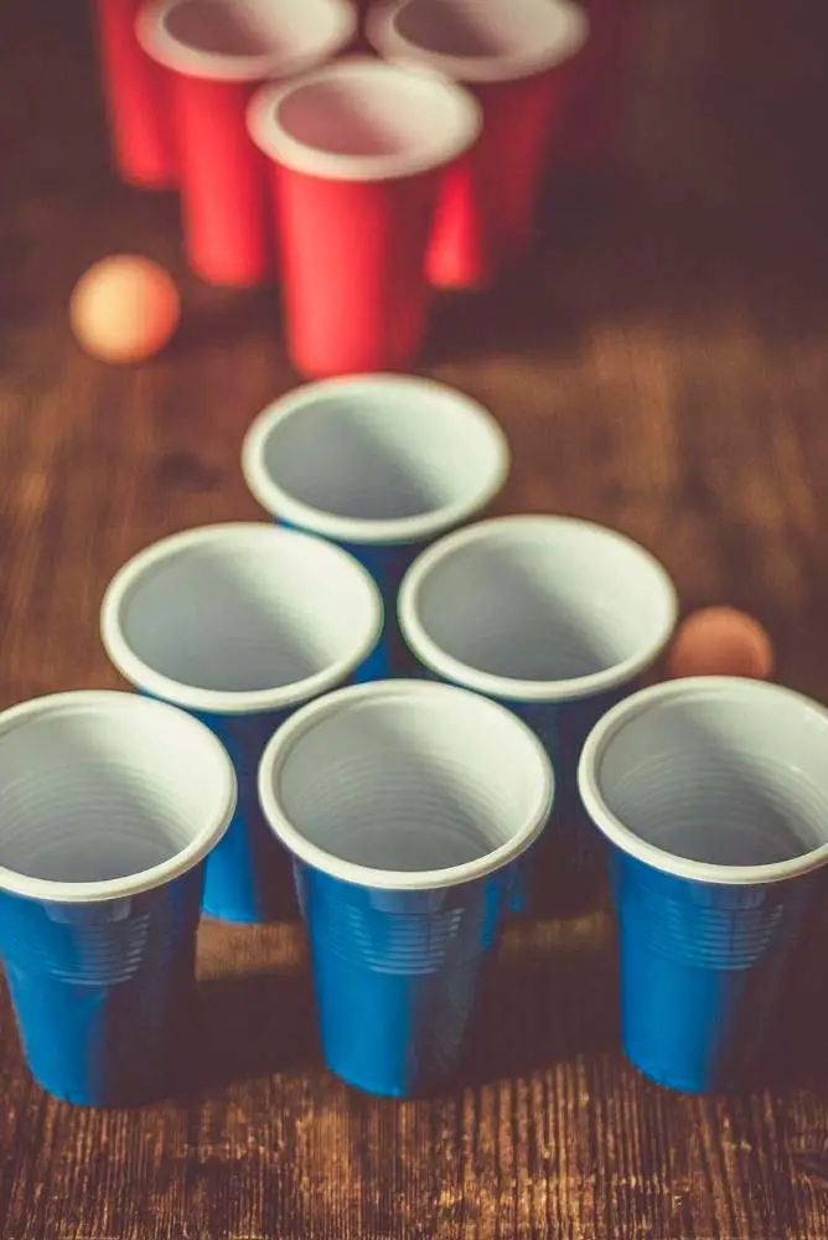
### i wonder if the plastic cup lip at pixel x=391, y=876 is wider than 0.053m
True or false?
True

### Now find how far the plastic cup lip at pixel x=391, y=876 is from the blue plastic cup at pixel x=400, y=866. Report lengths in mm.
It's about 105mm.

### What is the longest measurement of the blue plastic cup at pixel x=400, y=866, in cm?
12.1cm, roughly.

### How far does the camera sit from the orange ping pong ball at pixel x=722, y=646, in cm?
Somewhere near 81.5cm.

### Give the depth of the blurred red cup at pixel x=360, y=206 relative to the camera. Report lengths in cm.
The depth is 90.9cm.

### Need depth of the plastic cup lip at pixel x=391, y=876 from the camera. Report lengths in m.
Approximately 0.646m.

